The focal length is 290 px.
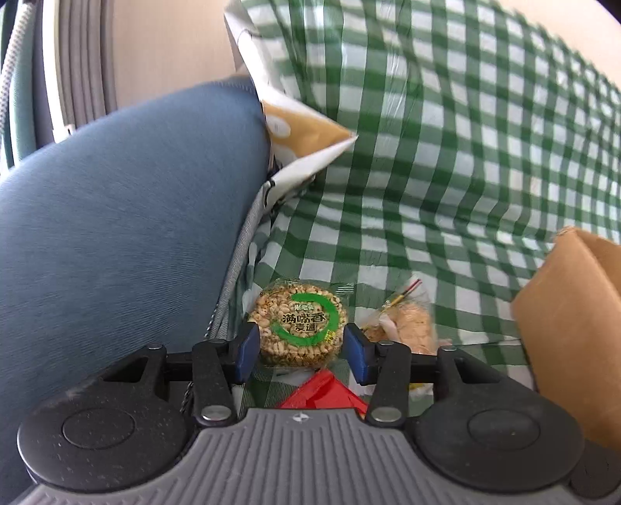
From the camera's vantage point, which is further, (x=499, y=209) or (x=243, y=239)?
(x=499, y=209)

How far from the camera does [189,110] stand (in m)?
0.228

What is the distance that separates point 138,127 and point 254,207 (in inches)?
4.85

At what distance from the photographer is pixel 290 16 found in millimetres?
286

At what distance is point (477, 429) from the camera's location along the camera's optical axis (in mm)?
48

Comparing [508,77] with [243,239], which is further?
[508,77]

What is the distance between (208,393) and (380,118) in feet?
1.238

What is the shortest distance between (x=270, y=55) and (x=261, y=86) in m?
0.068

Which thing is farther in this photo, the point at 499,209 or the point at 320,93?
the point at 499,209

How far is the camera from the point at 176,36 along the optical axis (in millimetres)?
475

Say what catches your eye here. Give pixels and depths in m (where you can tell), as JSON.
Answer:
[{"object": "green ring label", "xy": [298, 323]}, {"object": "cardboard box", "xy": [575, 323]}, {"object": "green checked cloth", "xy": [446, 194], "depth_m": 0.397}]

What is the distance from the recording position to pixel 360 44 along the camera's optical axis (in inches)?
11.54

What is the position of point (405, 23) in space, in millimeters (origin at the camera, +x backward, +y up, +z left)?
(-307, 359, -158)

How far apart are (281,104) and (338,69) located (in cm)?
11.3

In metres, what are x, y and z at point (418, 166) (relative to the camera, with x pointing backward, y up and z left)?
(-0.374, 0.134, -0.166)

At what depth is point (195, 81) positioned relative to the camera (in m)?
0.560

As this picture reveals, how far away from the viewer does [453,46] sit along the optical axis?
314 mm

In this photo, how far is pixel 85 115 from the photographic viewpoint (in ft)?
1.571
